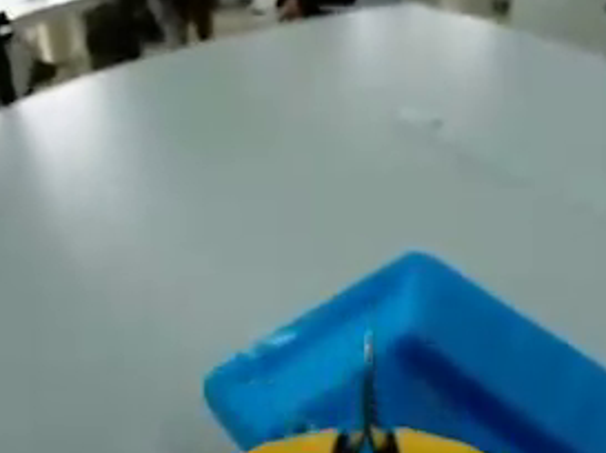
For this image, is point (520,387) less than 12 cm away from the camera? Nope
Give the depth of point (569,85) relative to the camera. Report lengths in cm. 56.9 cm
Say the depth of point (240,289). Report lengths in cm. 28.5 cm
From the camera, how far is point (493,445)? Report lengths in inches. 7.4 in
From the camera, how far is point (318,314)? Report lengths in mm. 198 mm
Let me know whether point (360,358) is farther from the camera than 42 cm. Nope
